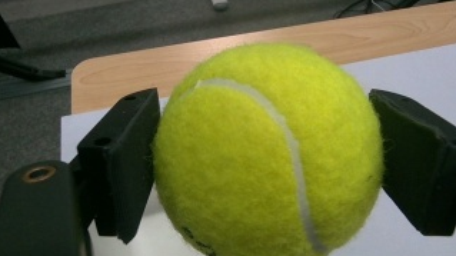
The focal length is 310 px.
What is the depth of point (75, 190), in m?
0.069
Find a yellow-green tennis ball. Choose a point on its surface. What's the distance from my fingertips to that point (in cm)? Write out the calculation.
Where the fingertips would meet: at (256, 123), depth ≈ 10.8 cm
Yellow-green tennis ball: at (269, 140), depth ≈ 7.5 cm
Ahead = object depth - fingertip depth = 7.5 - 10.8 = -3.3 cm
Right of the fingertips ≈ 0.2 cm
Down from the fingertips ≈ 0.5 cm
Total distance = √(ahead² + right² + down²) = √((-3.3)² + 0.2² + 0.5²) = 3.3 cm
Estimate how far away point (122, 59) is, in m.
0.379
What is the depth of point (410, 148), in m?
0.088
